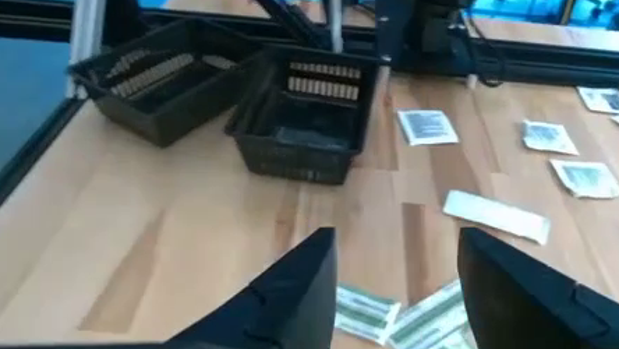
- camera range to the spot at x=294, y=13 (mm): 522
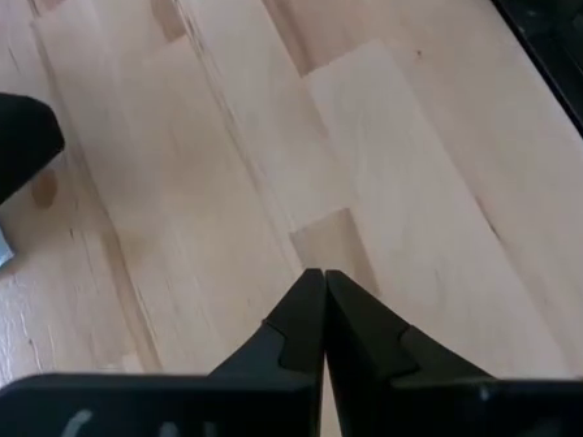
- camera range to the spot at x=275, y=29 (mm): 222
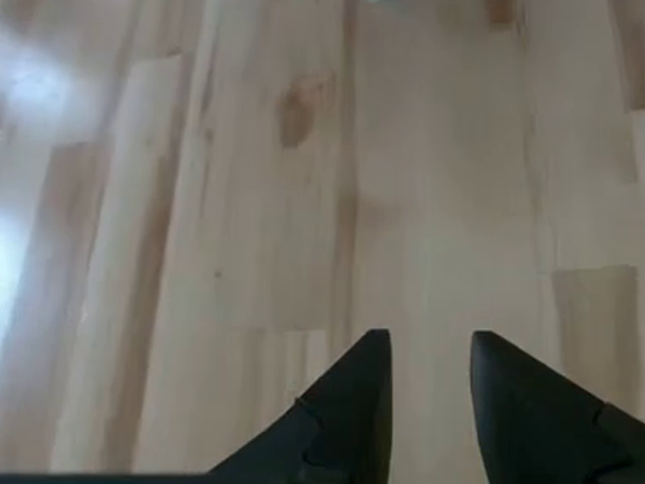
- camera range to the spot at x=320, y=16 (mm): 315
